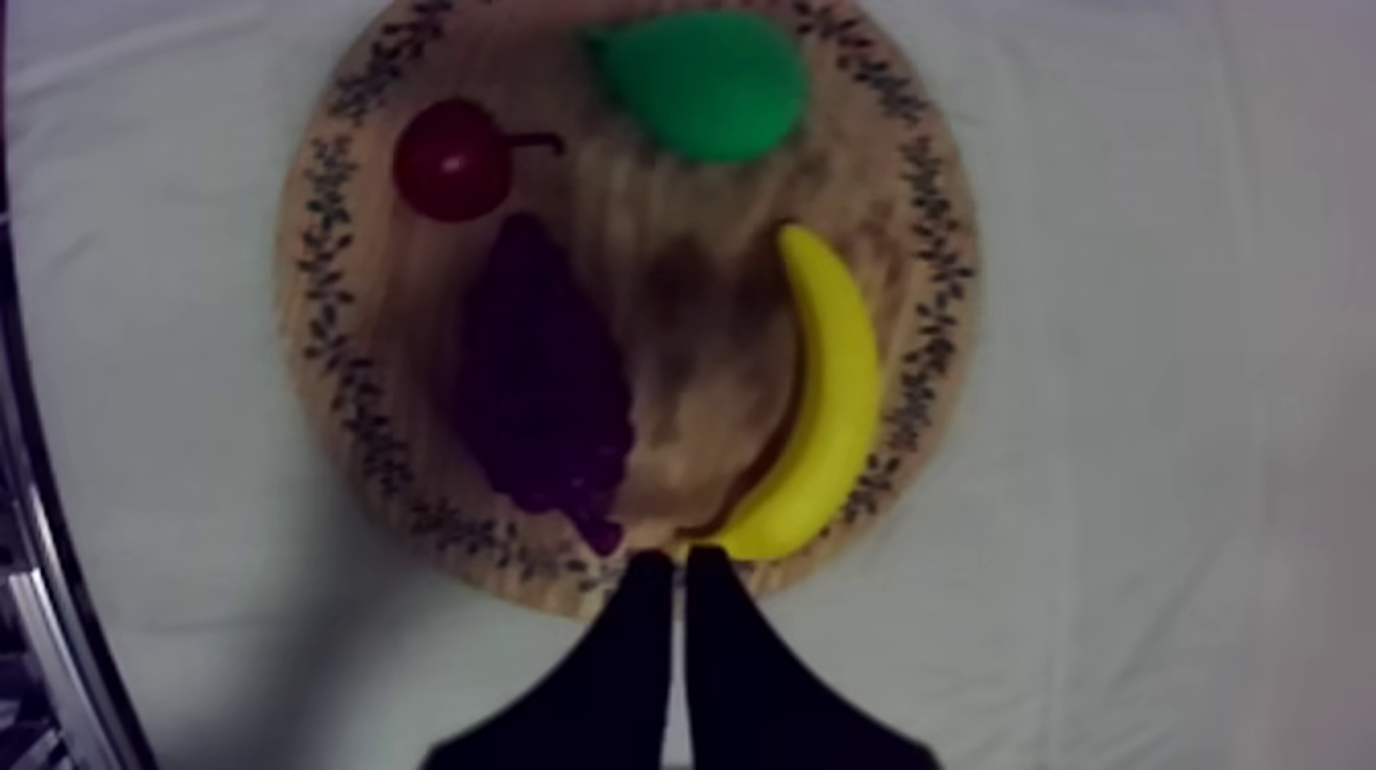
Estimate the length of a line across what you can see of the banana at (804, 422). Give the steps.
Actual span ~ 12.4 cm
Opposite edges: (767, 560), (847, 266)
Apparent span = sqrt((847 - 767)**2 + (560 - 266)**2) = 305 px
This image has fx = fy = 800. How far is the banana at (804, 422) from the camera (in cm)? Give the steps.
Distance from the camera = focal length * actual span / apparent span = 800 * 12.4 / 305 = 32.5 cm
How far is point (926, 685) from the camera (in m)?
0.385
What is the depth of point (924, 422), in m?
0.350
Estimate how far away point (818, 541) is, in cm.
34.4
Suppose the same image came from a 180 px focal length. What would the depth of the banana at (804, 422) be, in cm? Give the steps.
Distance from the camera = focal length * actual span / apparent span = 180 * 12.4 / 305 = 7.3 cm
